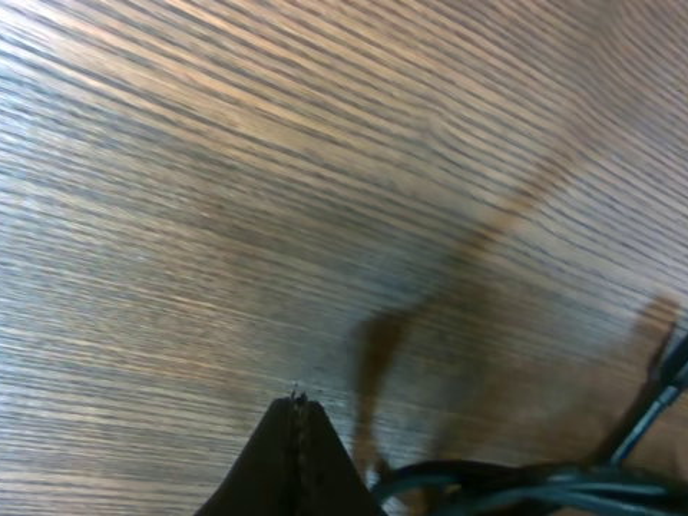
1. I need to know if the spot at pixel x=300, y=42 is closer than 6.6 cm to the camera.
nope
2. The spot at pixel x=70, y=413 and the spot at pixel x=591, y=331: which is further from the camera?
the spot at pixel x=591, y=331
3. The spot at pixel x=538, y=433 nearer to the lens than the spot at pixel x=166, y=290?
nope
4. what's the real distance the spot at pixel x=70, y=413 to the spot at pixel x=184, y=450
2.9 cm
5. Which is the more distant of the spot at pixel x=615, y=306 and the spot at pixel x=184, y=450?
the spot at pixel x=615, y=306
